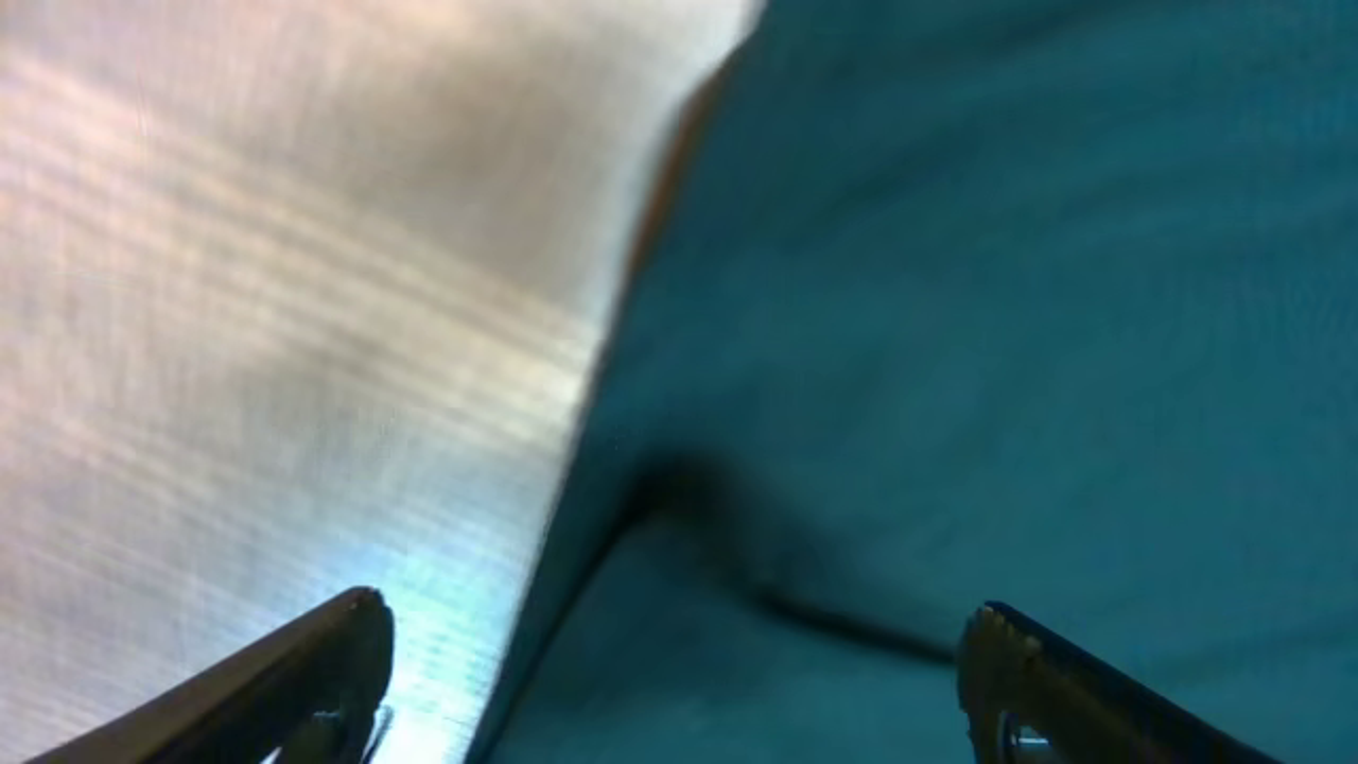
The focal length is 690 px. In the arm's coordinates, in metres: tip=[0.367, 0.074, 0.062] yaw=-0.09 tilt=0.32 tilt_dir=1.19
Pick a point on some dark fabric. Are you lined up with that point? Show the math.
Dark fabric: at (987, 327)
Where the gripper would land: (649, 485)
Gap right in the picture ≈ 0.080 m
Gap up in the picture ≈ 0.037 m
Picture right, in the arm's axes = (cos(yaw), sin(yaw)) = (cos(-0.09), sin(-0.09)) = (0.996, -0.090)
Picture up, in the arm's axes = (-sin(yaw), cos(yaw)) = (0.090, 0.996)
Move = gap right × picture right + gap up × picture up = 0.080 × (0.996, -0.090) + 0.037 × (0.090, 0.996) = (0.083, 0.030) m
Target = tip + move = (0.367, 0.074) + (0.083, 0.030) = (0.450, 0.104) m
Length of the move = √(0.083² + 0.030²) = 0.088 m
Lined up (within 0.02 m)? 0.088 ≥ 0.02, so no
